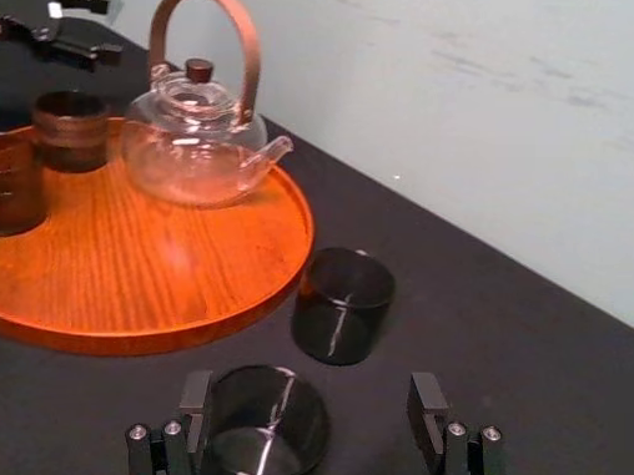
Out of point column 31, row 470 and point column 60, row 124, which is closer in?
point column 31, row 470
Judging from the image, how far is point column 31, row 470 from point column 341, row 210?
36.5cm
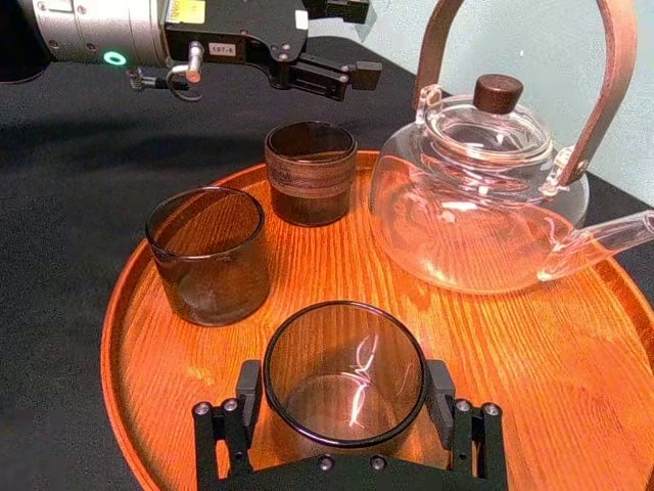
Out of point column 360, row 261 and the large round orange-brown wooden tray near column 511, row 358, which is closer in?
the large round orange-brown wooden tray near column 511, row 358
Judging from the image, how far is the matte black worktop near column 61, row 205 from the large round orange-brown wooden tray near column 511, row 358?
36.4cm
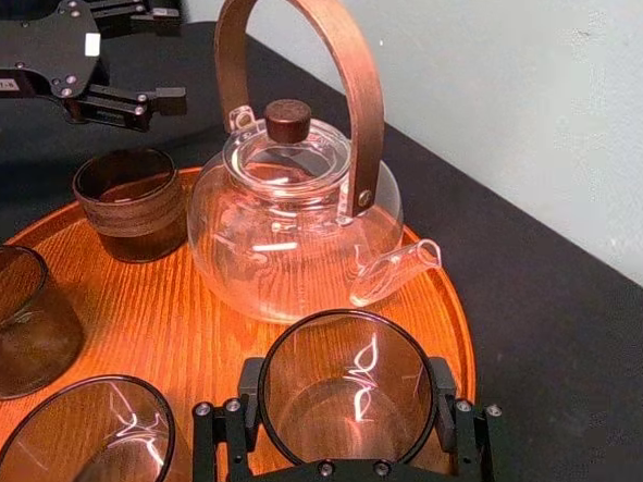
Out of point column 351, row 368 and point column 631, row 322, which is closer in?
point column 351, row 368
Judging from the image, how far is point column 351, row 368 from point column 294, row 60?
52.3cm
